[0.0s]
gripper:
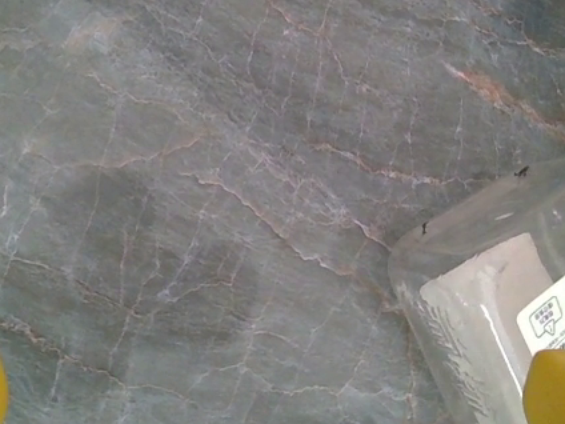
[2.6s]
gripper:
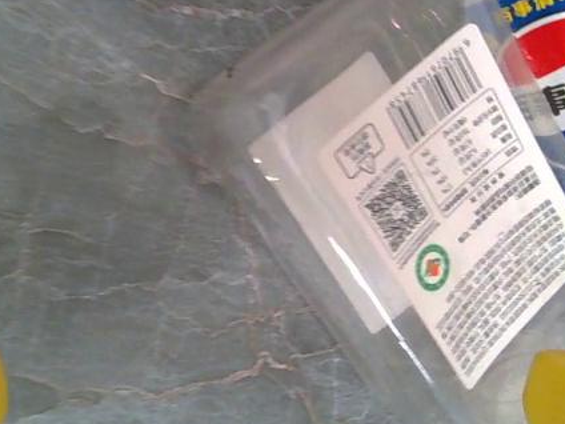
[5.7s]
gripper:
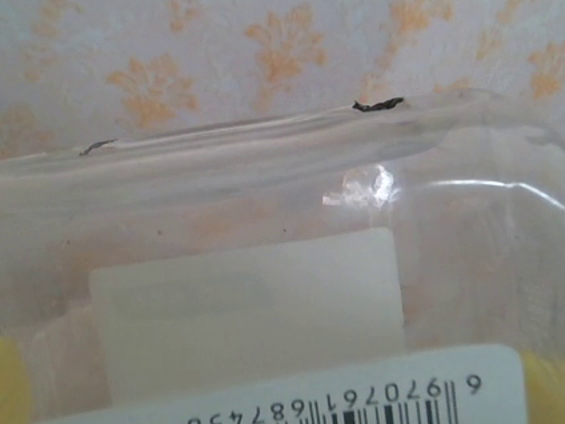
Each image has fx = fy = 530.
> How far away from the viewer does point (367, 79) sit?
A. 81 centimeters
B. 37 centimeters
B
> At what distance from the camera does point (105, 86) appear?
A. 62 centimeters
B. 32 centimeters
B
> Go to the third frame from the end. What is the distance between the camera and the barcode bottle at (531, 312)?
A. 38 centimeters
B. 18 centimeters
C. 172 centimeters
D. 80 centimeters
B
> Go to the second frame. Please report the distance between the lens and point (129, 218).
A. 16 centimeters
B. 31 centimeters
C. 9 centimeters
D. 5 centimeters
A
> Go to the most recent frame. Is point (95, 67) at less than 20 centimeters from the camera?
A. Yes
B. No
B
